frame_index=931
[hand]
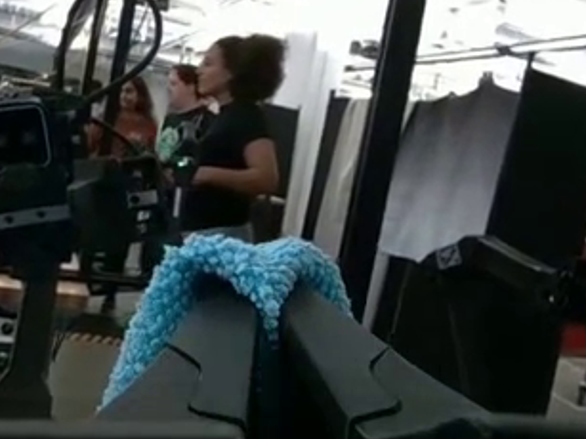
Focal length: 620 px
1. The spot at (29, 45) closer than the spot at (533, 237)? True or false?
false
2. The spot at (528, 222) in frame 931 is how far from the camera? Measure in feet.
7.5 ft
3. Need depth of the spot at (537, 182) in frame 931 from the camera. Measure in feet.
7.5 ft
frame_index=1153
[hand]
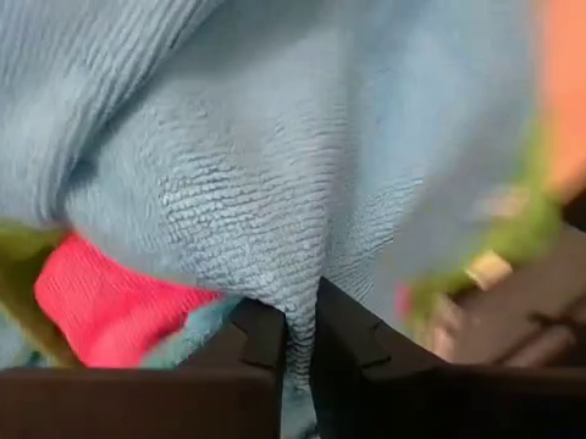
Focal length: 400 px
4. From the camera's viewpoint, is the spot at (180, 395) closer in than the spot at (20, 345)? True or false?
true
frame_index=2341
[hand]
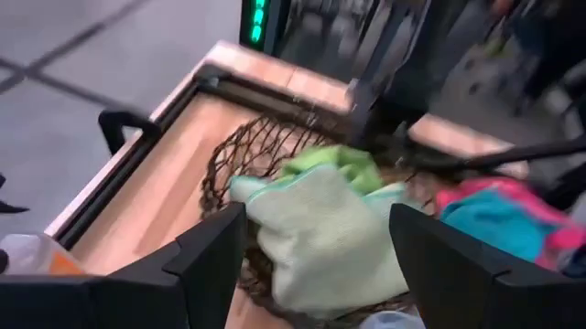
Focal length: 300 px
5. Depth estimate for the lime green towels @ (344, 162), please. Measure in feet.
1.4 ft
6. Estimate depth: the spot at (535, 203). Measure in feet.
1.7 ft
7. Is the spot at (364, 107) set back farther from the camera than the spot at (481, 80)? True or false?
false
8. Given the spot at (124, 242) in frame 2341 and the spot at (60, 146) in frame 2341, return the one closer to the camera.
the spot at (124, 242) in frame 2341
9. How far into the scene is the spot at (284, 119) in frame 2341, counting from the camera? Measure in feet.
1.9 ft
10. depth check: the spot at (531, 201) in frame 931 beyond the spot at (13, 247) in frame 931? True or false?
true
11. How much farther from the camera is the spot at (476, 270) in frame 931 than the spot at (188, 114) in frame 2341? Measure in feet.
1.4 ft
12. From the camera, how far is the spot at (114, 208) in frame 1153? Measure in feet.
0.3 ft
